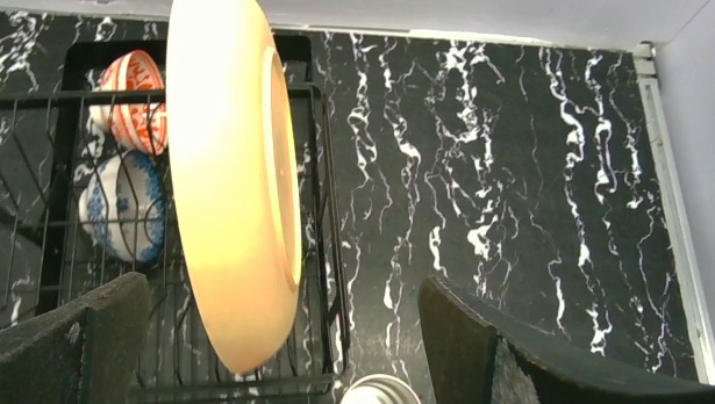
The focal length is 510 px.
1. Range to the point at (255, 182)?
18.0 centimetres.
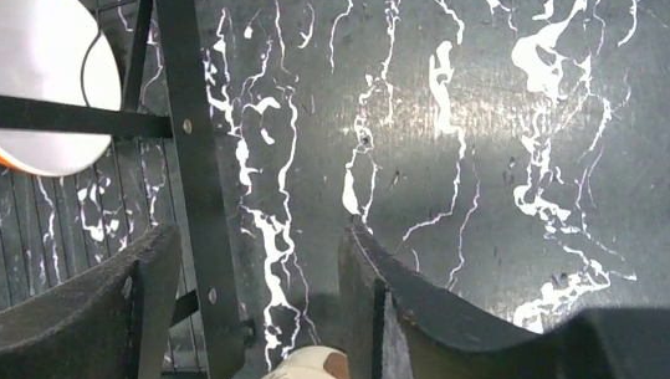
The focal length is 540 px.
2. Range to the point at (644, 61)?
29.8 centimetres.
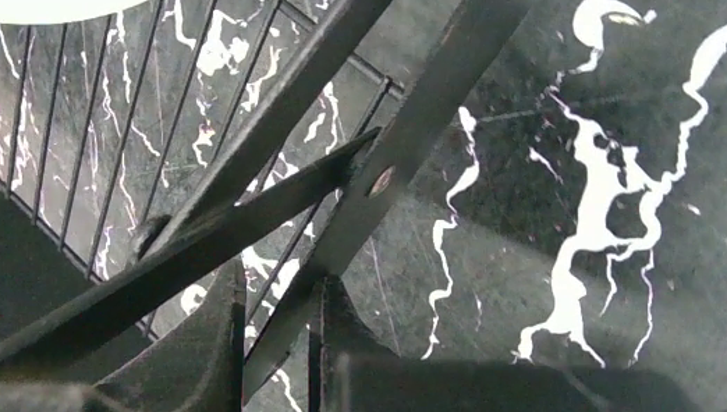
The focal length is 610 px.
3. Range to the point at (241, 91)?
19.7 centimetres.
